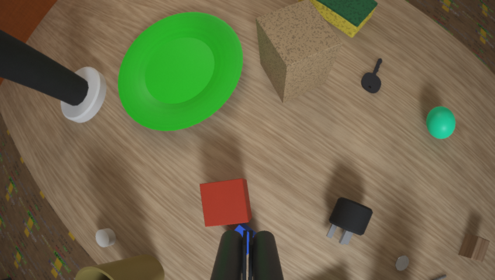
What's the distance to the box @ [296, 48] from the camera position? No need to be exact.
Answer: 8in
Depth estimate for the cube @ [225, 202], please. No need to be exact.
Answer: 9in
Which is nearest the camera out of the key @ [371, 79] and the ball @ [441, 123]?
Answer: the ball
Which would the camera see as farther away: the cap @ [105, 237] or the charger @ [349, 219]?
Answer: the cap
